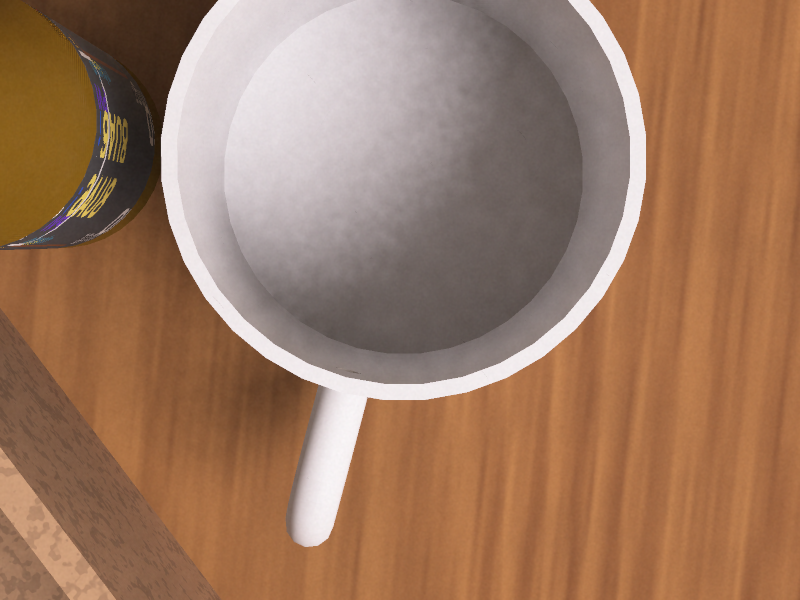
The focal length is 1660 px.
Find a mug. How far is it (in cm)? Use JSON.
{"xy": [400, 195], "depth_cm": 39.2}
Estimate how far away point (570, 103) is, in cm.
38.7
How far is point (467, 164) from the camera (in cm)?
39.2
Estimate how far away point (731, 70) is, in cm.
39.5
